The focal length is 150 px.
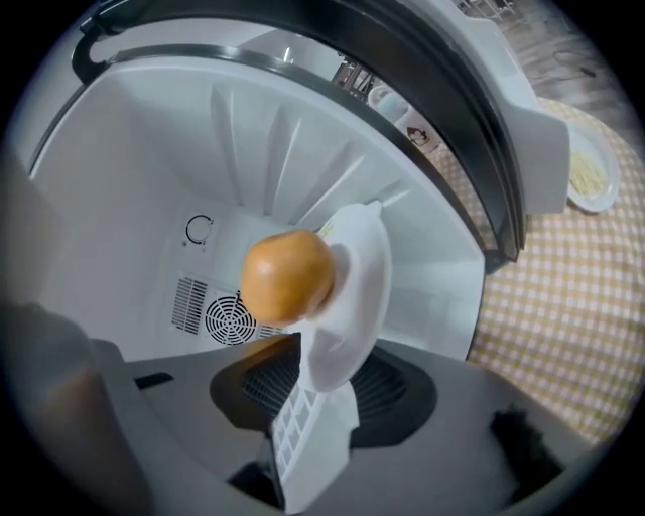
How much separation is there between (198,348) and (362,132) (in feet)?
1.101

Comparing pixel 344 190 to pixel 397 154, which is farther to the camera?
pixel 344 190

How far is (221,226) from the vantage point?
215mm

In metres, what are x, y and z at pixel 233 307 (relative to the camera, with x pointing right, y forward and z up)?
(-0.142, 0.214, -0.080)

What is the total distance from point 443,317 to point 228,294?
0.319 m

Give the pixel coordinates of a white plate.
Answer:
[355, 303]

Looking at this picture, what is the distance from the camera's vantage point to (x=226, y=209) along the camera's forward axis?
0.215 meters

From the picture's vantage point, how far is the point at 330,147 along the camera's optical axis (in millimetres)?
81

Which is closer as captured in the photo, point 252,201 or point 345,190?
point 345,190

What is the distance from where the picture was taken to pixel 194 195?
188mm

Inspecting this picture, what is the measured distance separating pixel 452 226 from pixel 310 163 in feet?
0.441

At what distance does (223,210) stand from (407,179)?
25.3 cm

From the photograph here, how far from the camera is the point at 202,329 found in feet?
0.632

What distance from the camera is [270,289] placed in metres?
0.098

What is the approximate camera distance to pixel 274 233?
248 mm

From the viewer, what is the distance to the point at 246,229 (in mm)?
230

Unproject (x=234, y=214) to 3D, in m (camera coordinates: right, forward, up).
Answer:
(-0.144, 0.222, 0.070)

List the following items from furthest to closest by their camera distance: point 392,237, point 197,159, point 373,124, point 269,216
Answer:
point 269,216 > point 392,237 > point 197,159 > point 373,124
